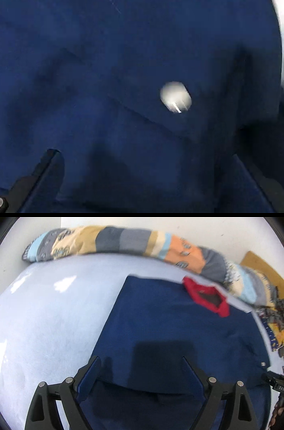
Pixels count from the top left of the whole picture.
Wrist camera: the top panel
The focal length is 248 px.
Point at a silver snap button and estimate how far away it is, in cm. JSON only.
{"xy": [176, 96], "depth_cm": 13.7}
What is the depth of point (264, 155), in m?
0.125
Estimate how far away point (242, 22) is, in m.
0.149
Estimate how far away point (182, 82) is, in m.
0.141
